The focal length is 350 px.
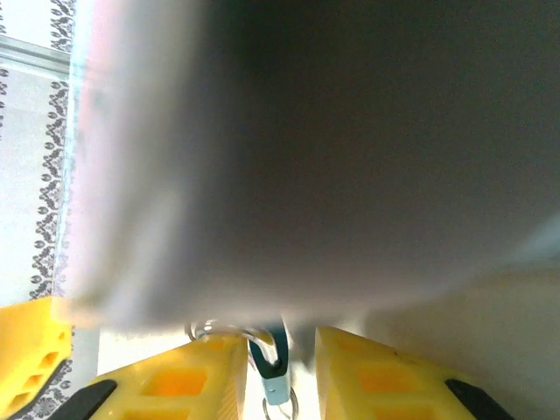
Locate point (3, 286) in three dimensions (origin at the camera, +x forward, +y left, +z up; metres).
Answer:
(0.556, 0.453, -0.119)

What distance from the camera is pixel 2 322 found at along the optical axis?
0.577 ft

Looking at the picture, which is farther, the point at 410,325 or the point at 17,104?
the point at 17,104

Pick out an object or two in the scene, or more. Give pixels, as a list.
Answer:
- thin metal shackle (256, 337)

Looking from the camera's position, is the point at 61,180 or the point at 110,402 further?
the point at 61,180

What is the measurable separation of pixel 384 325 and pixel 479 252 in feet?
0.10

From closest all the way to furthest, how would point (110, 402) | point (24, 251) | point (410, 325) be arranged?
point (110, 402) < point (410, 325) < point (24, 251)

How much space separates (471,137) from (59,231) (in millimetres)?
692

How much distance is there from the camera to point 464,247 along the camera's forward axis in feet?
0.25

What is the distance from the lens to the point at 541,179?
0.06 m

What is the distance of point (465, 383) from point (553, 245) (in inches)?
1.17

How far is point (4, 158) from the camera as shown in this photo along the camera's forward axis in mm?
583

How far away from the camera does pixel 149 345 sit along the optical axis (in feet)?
0.96

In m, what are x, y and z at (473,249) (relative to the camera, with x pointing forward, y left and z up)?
(0.073, -0.042, -0.008)

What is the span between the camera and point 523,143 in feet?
0.22

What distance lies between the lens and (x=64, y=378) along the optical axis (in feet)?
1.89

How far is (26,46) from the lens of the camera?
1.964 feet
